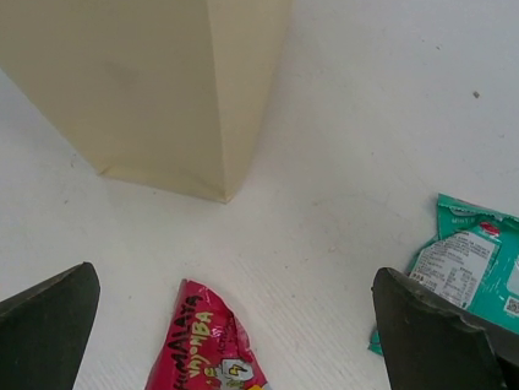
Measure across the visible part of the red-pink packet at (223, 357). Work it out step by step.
True size ≈ 7.5 cm
Edge pixels: (166, 337), (262, 371)
Apparent size = √((262 - 166)² + (371 - 337)²) = 102 px
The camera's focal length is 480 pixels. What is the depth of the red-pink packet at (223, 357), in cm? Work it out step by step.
Depth = focal length × true size / apparent size = 480 × 7.5 / 102 = 35.3 cm
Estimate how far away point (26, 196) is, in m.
0.392
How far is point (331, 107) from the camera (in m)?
0.421
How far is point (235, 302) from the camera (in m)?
0.376
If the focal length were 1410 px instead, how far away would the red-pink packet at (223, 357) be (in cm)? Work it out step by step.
Depth = focal length × true size / apparent size = 1410 × 7.5 / 102 = 103.7 cm
